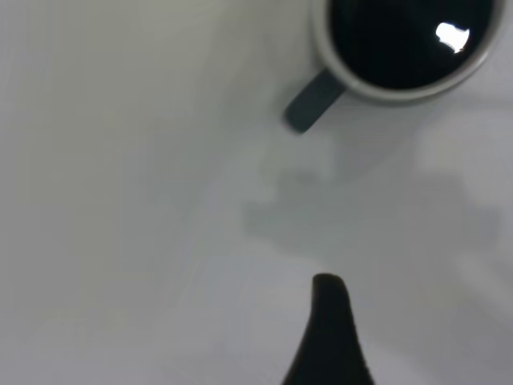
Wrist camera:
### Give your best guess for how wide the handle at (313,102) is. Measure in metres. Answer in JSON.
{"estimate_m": 0.02}

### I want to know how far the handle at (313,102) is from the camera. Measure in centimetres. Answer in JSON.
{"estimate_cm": 30}

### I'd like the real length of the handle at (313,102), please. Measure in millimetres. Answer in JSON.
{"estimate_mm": 40}

